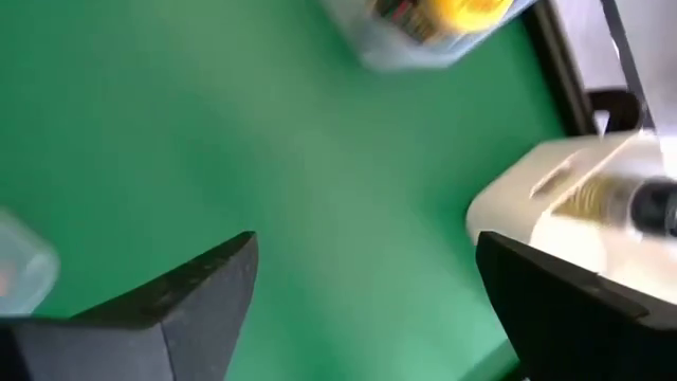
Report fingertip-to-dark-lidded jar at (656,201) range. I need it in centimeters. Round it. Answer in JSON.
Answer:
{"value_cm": 26}
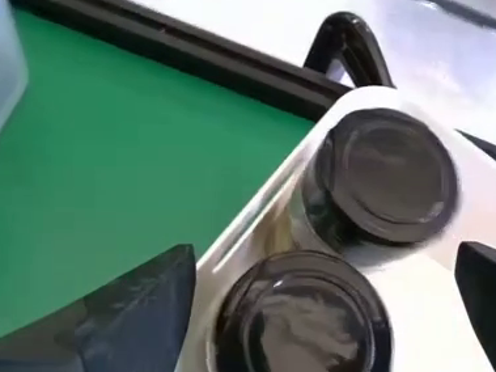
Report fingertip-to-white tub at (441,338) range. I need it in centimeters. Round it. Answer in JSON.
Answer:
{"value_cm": 15}
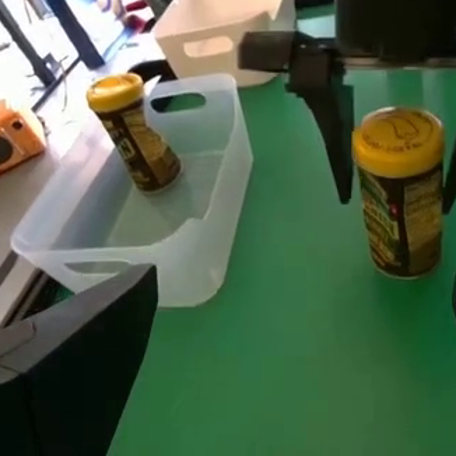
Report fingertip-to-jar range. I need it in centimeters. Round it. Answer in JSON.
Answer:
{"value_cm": 15}
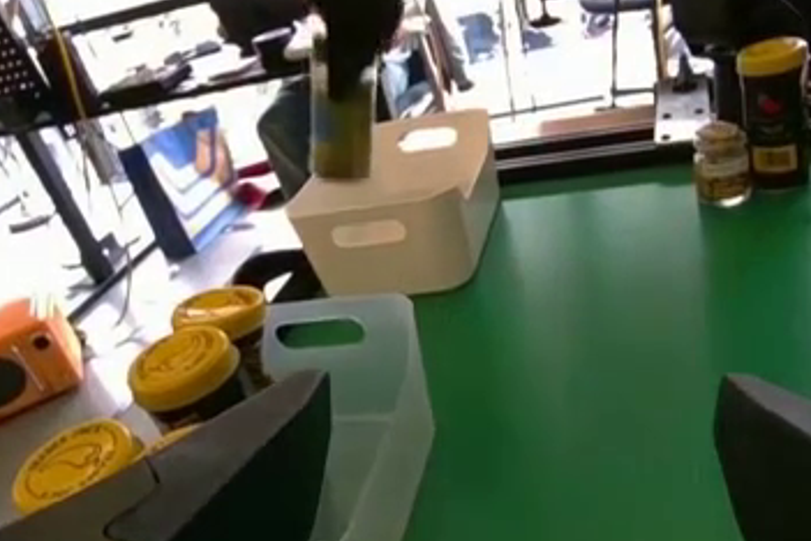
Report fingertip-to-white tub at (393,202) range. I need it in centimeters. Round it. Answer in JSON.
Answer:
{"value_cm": 44}
